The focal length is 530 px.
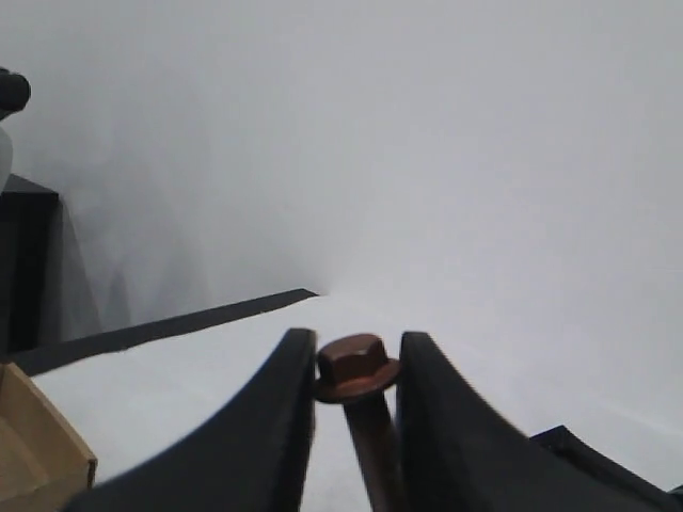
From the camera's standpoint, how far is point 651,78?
1.895 ft

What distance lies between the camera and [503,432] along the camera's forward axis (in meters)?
0.08

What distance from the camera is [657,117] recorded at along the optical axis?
1.906 feet

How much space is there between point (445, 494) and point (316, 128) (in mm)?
796

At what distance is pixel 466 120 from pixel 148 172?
27.00 inches

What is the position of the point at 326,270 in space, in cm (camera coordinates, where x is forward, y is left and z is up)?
(88.0, 2.7, -6.2)

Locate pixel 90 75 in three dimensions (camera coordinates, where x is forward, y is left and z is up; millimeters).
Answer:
(1147, 543, 341)

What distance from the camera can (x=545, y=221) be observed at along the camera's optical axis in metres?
0.66

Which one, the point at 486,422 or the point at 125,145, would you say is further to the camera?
the point at 125,145

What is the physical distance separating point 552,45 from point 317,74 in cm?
34.9

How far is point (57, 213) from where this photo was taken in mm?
1315

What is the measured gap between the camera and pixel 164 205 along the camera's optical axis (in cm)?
107.6

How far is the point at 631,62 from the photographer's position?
586 mm

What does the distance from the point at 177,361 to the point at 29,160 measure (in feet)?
3.38

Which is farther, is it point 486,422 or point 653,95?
point 653,95

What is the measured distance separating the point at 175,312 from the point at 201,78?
18.67 inches

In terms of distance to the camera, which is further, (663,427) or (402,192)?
(402,192)

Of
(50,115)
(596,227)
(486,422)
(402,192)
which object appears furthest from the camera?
(50,115)

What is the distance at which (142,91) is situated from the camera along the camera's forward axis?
1063 millimetres

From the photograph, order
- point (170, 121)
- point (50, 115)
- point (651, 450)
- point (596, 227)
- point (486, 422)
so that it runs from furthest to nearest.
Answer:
point (50, 115) > point (170, 121) > point (596, 227) > point (651, 450) > point (486, 422)

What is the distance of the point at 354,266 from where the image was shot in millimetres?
848

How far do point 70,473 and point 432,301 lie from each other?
0.53 metres

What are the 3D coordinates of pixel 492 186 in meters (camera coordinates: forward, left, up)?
(0.692, -0.197, 0.062)
